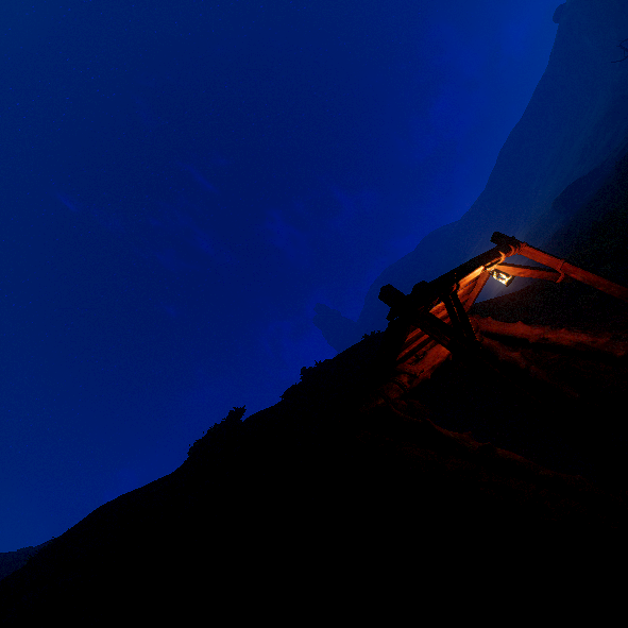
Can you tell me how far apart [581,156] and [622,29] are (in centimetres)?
1803

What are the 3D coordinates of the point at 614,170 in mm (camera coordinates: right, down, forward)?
(27250, -12813, 30424)

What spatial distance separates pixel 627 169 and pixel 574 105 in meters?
64.6

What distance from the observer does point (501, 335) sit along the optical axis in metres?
8.77

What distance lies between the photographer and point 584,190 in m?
42.7

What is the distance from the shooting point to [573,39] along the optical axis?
6758 centimetres

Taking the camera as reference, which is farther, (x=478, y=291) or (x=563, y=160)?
(x=563, y=160)

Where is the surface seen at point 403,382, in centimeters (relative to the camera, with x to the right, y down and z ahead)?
(183, 140, 679)

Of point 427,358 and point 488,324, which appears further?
point 488,324

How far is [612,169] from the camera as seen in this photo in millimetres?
33145

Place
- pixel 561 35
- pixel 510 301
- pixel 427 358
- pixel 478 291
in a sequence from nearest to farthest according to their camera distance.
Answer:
pixel 427 358
pixel 478 291
pixel 510 301
pixel 561 35

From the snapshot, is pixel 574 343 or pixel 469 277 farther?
pixel 574 343

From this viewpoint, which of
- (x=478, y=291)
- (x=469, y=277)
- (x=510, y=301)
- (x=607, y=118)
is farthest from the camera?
(x=607, y=118)

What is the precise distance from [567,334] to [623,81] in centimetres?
6848

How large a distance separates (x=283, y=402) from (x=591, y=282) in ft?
28.5

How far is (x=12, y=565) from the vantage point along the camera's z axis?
24127 millimetres

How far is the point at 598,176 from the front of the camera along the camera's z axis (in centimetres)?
3846

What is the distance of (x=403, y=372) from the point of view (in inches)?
278

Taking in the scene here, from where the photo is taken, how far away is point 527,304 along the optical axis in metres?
11.1

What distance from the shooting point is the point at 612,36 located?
55.7 metres

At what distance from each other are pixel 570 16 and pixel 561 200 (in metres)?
51.0

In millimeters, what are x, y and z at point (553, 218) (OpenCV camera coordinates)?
(36618, -14349, 51368)

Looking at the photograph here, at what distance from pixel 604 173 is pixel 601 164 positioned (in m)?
7.28
